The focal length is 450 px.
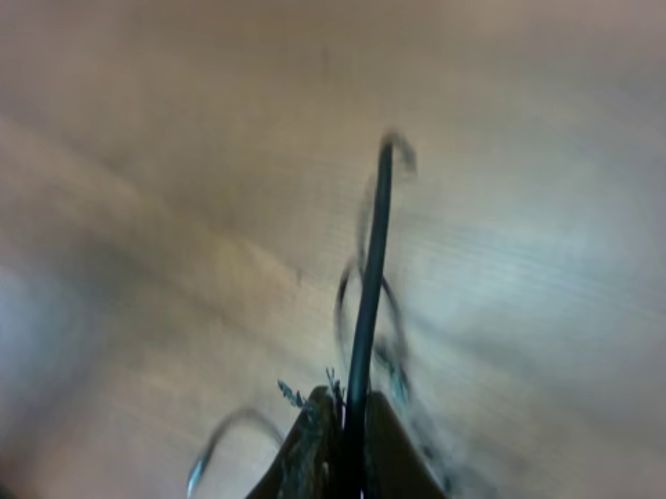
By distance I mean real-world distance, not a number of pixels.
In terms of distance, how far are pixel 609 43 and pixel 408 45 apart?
180 millimetres

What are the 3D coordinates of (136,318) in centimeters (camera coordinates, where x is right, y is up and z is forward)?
(-21.2, -7.4, 50.1)

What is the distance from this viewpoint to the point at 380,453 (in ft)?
0.216

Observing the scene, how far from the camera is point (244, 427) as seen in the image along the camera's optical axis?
440 mm

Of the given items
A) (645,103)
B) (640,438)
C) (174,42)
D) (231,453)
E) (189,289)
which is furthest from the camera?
(174,42)

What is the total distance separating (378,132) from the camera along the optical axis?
0.437m

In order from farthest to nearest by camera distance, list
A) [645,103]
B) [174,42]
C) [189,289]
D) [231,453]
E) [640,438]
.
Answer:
[174,42]
[189,289]
[231,453]
[645,103]
[640,438]

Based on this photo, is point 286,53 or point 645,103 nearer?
point 645,103

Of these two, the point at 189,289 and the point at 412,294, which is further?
the point at 189,289

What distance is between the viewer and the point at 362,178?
0.436 metres

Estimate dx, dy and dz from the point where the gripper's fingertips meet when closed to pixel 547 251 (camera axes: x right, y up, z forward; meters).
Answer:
(0.176, 0.033, 0.275)

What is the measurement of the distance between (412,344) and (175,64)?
0.418m

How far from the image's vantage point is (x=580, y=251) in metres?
0.361

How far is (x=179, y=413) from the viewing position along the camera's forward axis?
46.6 centimetres

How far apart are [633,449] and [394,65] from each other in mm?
392

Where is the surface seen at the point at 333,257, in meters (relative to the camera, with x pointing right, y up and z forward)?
(0.001, -0.007, 0.434)

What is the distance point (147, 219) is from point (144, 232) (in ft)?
0.047

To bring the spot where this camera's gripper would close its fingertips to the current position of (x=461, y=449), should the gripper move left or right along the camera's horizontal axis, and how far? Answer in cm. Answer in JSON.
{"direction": "right", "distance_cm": 10.2}

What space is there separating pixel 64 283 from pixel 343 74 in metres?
0.400

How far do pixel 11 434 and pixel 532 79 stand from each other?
0.674 m

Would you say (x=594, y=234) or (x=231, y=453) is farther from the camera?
(x=231, y=453)

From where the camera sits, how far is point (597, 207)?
36.2 cm

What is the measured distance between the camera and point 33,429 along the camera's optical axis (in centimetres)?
52.7

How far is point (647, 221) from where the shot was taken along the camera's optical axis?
0.348 meters

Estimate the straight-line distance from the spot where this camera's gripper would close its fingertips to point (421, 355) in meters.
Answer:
0.313

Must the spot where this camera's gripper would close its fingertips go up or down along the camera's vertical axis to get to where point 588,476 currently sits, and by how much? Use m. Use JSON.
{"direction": "down", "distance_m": 0.142}

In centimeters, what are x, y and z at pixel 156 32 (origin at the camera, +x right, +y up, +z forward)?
(-21.3, 26.3, 55.4)
